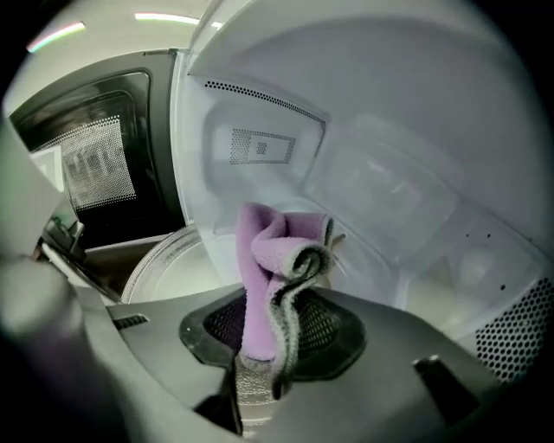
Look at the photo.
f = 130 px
Q: distance camera the spot at pixel (287,179)
In meters, please.
A: approx. 0.284 m
Q: I want to know how far the spot at pixel (394,176) is from the spot at pixel (238,185). In meters, please.
A: approx. 0.270 m
Q: How far is the spot at pixel (293,232) away from the spot at pixel (348,124), in meters?
A: approx. 0.231 m
Q: the camera and the spot at pixel (293,232) more than 0.16 m apart? Answer yes or no.
A: no
Q: Along the viewing direction, how far away is the spot at pixel (238,185), in meters?
A: approx. 0.218 m
Q: What is the distance between the camera and the spot at pixel (248,272), in meters?
A: approx. 0.084 m
